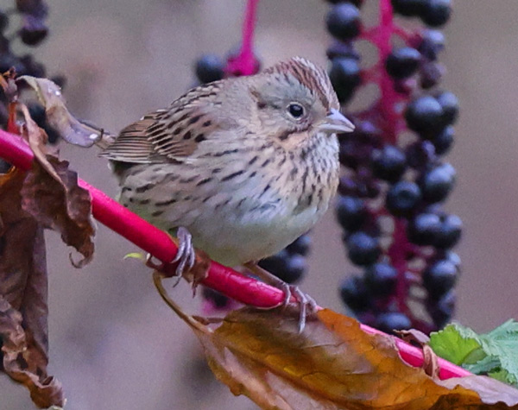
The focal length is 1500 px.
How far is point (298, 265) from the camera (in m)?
0.529
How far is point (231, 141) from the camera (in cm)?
53.5
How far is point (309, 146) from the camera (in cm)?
53.8
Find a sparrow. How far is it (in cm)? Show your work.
Location: (236, 164)
Endpoints: (130, 209), (344, 117)
Span in pixels = √((344 − 130)² + (209 − 117)²) = 233 px
True span ≈ 8.3 cm
Distance = focal length × true span ÷ span in pixels = 1500 × 8.3 ÷ 233 = 53.4 cm
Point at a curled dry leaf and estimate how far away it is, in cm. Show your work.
Location: (63, 115)
Endpoints: (25, 75), (101, 145)
Span in pixels = √((101 − 25)² + (145 − 75)²) = 103 px
True span ≈ 2.8 cm
Distance = focal length × true span ÷ span in pixels = 1500 × 2.8 ÷ 103 = 40.8 cm
